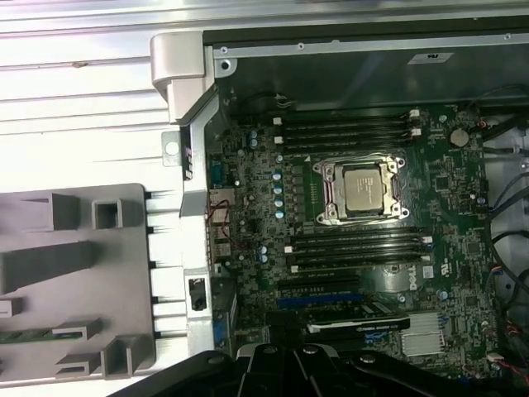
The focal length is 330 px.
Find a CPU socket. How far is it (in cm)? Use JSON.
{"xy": [360, 185], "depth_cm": 35.3}
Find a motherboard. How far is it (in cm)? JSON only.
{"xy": [348, 215], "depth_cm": 35.4}
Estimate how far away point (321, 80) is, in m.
0.274
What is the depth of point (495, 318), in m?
0.358
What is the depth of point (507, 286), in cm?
36.4
